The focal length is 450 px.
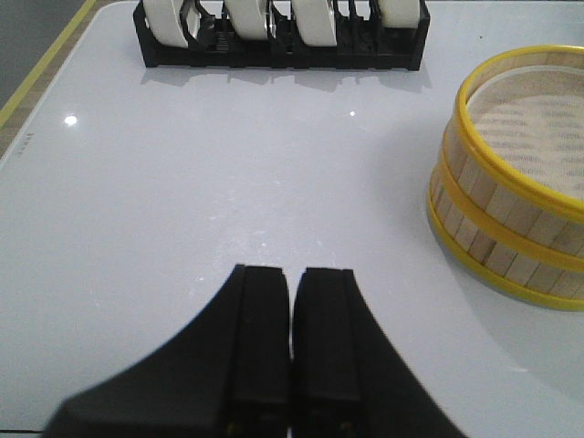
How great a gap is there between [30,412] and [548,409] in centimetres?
38.9

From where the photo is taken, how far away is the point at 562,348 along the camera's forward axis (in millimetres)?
370

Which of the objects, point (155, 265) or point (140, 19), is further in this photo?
point (140, 19)

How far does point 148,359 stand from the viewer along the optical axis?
0.075 metres

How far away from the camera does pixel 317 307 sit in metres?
0.097

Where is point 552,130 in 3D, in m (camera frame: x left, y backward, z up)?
(-0.237, -0.411, 0.062)

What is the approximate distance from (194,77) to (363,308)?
0.605 meters

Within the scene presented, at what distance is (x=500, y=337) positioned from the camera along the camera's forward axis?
377mm

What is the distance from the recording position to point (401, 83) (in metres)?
0.633

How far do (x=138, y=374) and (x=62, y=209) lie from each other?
0.459m

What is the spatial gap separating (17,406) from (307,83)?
0.493m

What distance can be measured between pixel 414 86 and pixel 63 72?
1.649ft

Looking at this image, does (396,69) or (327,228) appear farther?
(396,69)

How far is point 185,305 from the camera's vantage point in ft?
1.306

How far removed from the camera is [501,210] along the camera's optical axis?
0.353 meters

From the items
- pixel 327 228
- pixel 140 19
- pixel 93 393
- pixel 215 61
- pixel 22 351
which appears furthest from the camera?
pixel 215 61

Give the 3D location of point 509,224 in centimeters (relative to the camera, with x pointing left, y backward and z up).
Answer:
(-17.1, -35.6, -2.1)

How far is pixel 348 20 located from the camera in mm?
706

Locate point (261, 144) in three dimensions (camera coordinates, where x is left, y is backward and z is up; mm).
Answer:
(38, -546, 66)

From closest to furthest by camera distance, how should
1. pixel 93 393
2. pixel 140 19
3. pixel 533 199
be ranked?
pixel 93 393, pixel 533 199, pixel 140 19

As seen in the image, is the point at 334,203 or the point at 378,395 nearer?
the point at 378,395

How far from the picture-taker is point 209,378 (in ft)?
0.235

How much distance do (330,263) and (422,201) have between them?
130 mm
